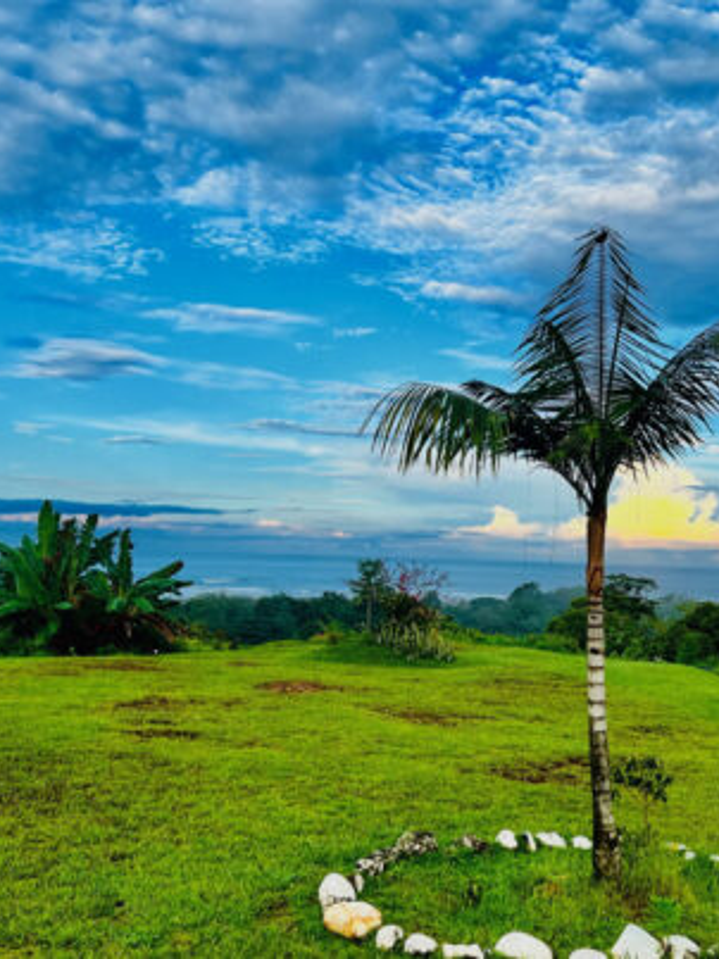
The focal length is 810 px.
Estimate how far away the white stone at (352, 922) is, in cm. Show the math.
Edge pixels: (322, 922), (382, 919)
Physical size ~ 33.9 cm
Size in pixels = sqrt((382 - 322)**2 + (922 - 919)**2) = 60 px
Depth = focal length * physical size / size in pixels = 810 * 33.9 / 60 = 457.6 cm
